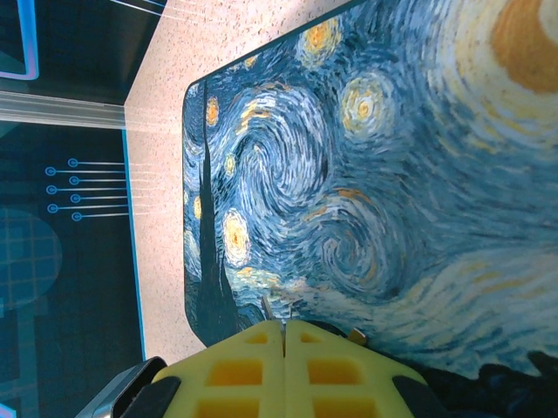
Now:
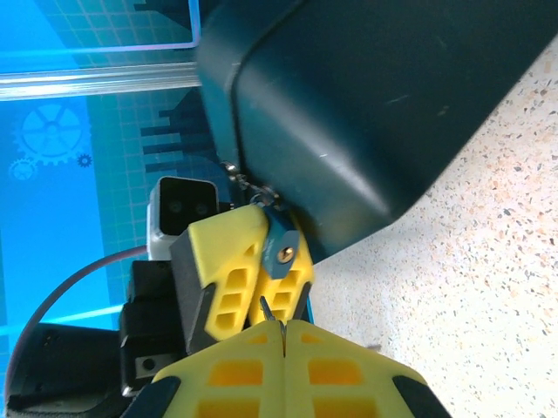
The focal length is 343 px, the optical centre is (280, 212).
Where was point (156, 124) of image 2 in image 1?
out of view
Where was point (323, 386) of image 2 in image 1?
on the gripper
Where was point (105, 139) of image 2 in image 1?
out of view
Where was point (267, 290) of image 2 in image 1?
out of view
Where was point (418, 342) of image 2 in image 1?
out of view
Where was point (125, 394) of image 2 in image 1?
out of view
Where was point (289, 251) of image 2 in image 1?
out of view
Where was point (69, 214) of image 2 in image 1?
out of view
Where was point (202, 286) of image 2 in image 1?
out of view
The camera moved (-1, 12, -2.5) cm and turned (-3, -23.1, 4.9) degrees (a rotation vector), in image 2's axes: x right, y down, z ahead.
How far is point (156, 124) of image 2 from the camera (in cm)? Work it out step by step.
In image 1: out of view, so can't triangulate
Depth ≈ 78.0 cm
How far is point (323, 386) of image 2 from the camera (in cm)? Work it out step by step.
In image 1: it moves with the camera, so can't triangulate
Depth ≈ 6.0 cm
